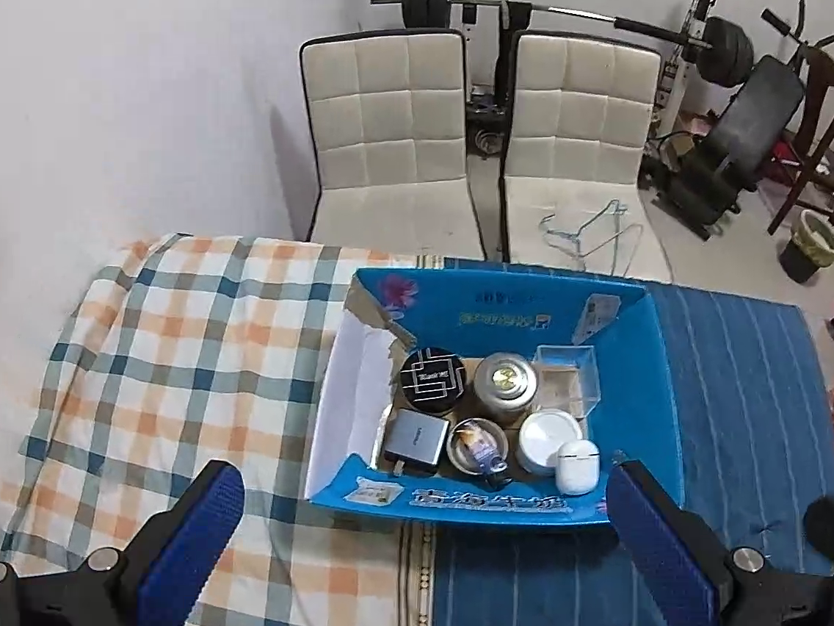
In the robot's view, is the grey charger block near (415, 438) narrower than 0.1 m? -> yes
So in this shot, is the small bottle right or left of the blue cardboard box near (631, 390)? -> left
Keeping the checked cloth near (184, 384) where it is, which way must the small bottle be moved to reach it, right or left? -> left
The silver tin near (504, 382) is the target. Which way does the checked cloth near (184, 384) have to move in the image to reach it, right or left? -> right
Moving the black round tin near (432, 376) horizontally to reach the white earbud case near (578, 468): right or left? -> right
